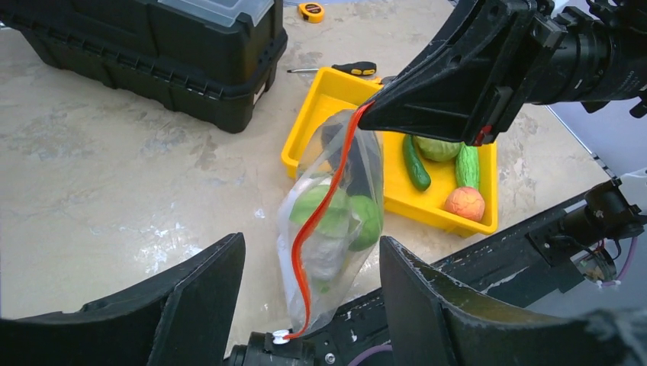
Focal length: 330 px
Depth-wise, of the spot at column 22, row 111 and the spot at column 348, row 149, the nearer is the spot at column 348, row 149.
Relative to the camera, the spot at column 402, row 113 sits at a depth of 24.4 centimeters.
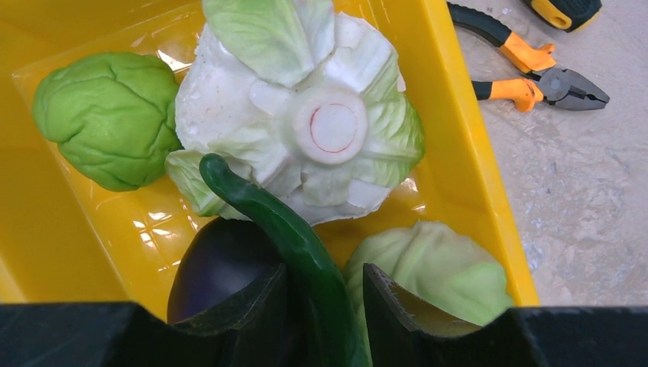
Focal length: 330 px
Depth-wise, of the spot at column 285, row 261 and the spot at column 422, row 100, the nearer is the spot at column 285, row 261.
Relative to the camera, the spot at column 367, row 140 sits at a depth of 15.0 centimeters.
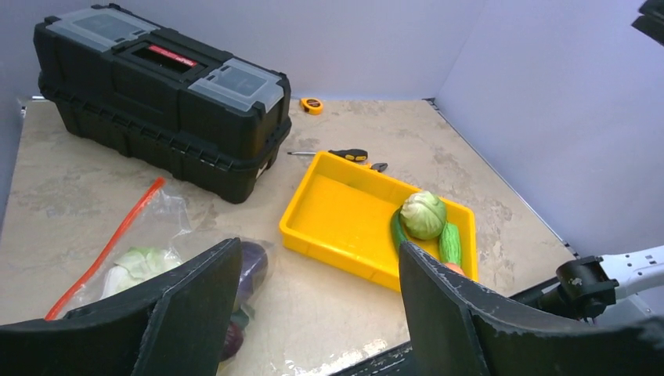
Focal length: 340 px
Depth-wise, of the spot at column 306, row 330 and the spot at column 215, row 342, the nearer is the spot at column 215, row 342.
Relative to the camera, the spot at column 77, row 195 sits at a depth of 58.1 centimeters.
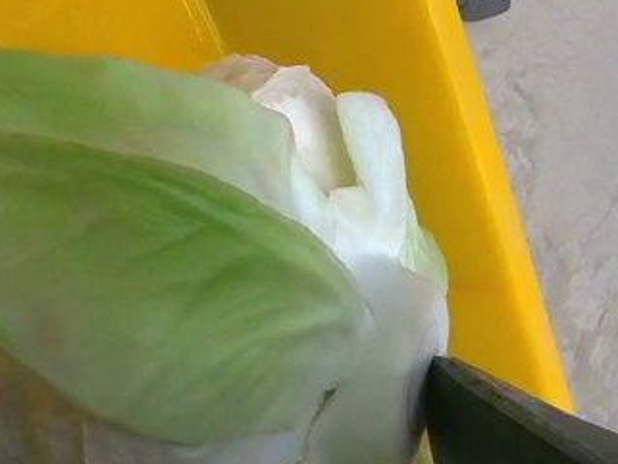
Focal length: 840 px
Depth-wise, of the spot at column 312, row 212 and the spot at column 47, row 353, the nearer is the spot at column 47, row 353.
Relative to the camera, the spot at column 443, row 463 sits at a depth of 14.1 centimeters.
